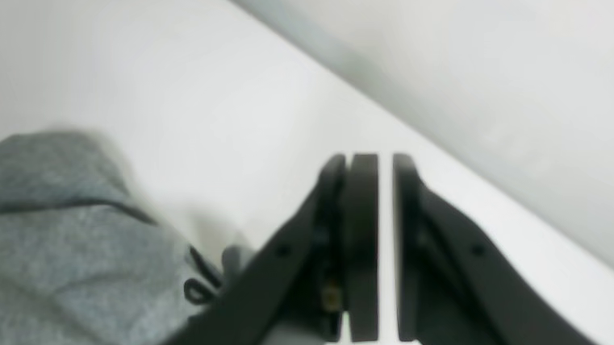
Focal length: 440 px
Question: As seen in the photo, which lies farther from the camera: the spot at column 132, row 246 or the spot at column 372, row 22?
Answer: The spot at column 372, row 22

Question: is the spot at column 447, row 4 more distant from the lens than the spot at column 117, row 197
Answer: Yes

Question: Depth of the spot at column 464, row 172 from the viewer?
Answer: 46.2 cm

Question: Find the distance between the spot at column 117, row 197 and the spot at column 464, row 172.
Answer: 32.8 cm

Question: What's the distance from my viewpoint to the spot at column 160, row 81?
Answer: 42.2 cm

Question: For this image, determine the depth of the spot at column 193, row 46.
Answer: 45.0 cm

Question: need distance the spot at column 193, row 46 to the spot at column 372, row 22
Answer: 20.0 cm

